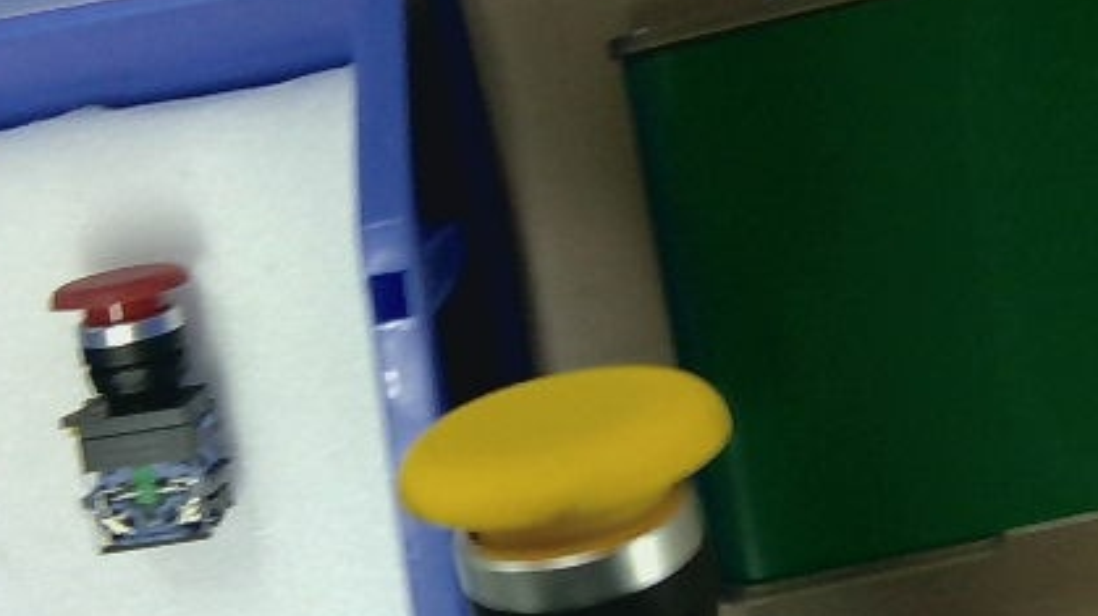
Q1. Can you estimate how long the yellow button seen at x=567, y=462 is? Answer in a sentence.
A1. The actual length of the yellow button seen at x=567, y=462 is close to 1.7 inches.

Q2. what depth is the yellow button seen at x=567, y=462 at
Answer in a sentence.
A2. Seen from the camera, the yellow button seen at x=567, y=462 lies at a depth of 5.9 inches.

